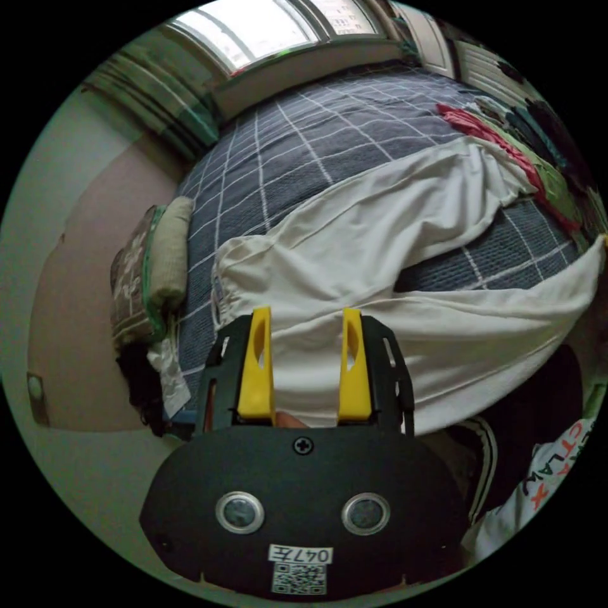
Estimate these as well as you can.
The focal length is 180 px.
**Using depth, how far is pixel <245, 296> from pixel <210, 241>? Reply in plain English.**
The actual distance between pixel <245, 296> and pixel <210, 241> is close to 12.3 in.

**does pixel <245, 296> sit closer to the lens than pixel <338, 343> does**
no

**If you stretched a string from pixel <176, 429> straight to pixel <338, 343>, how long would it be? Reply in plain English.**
Going straight from pixel <176, 429> to pixel <338, 343> covers 23.5 in.

